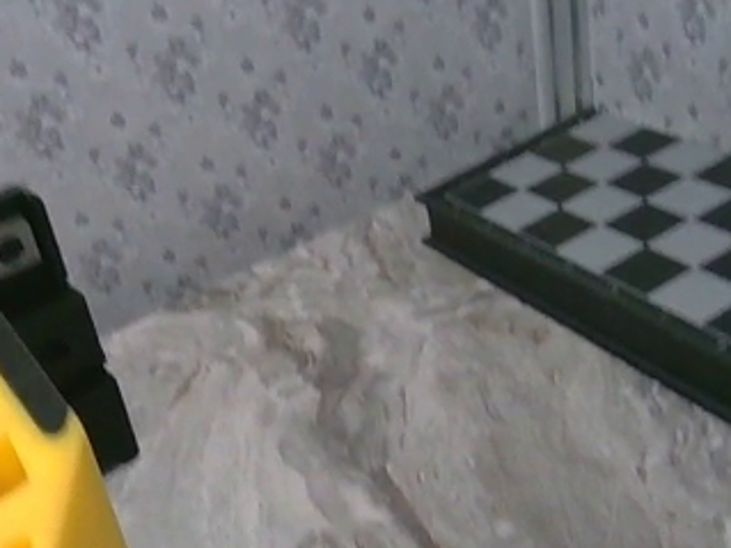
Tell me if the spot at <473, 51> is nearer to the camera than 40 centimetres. No
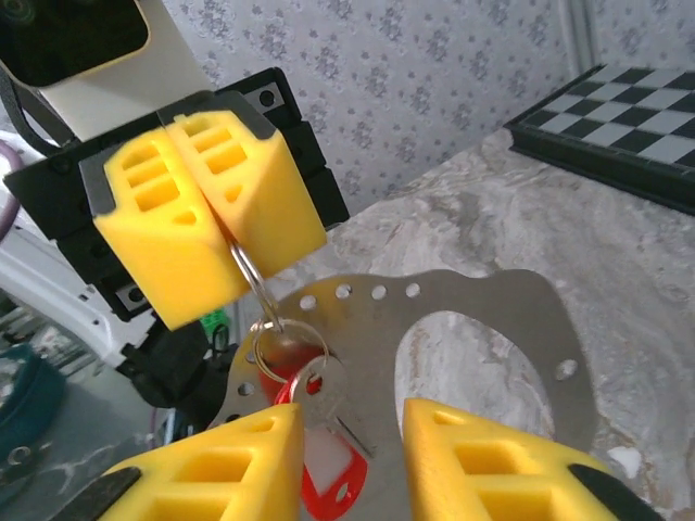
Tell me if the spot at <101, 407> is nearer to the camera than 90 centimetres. Yes
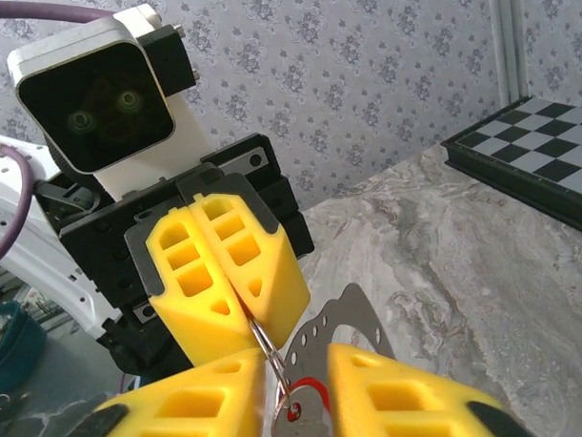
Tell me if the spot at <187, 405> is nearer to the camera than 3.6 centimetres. No
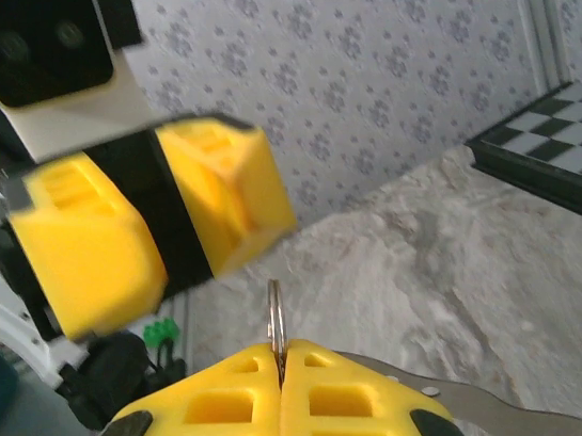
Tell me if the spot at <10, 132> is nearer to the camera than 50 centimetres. Yes
